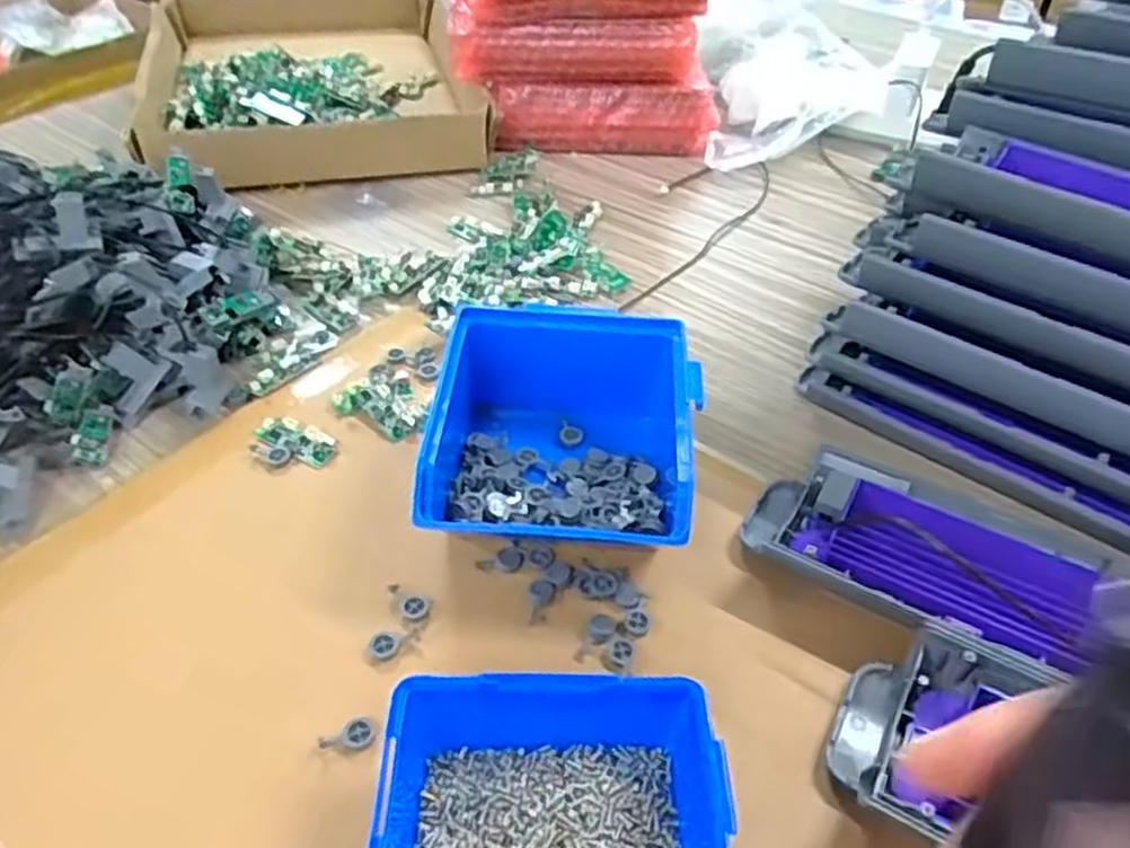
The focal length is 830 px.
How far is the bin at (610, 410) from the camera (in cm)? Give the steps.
Endpoints: (417, 451), (695, 451)
Real span ≈ 13.3 cm
Span in the image = 695 - 417 = 278 px
Depth = focal length × real span / span in the image = 830 × 13.3 / 278 = 39.7 cm
